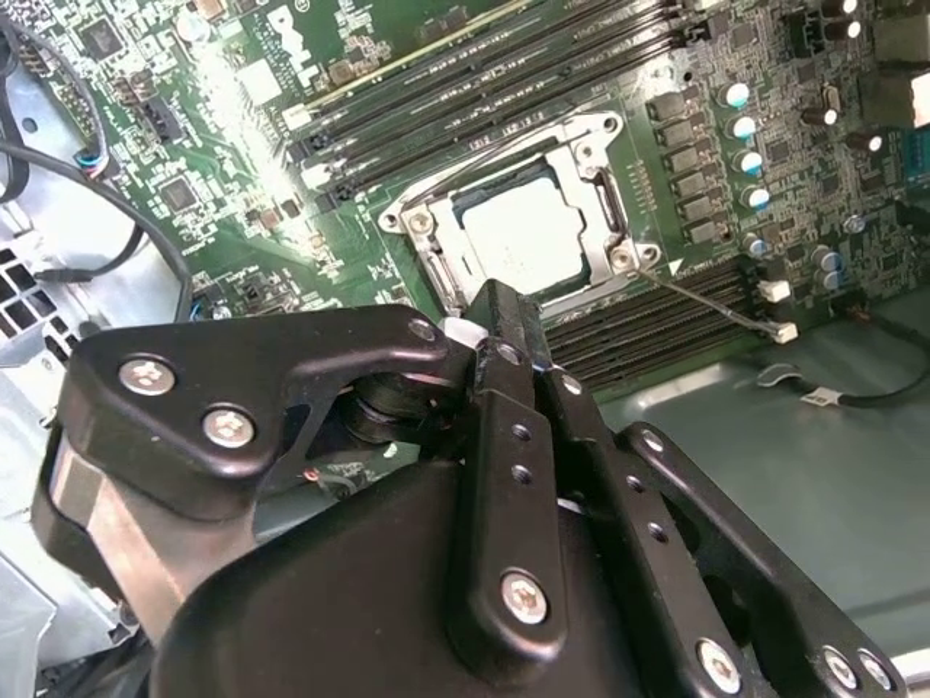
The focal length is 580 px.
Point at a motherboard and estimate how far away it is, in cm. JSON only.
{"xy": [334, 153], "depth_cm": 22.2}
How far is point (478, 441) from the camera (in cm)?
8.8
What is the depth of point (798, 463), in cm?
20.8
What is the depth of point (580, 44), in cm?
20.9
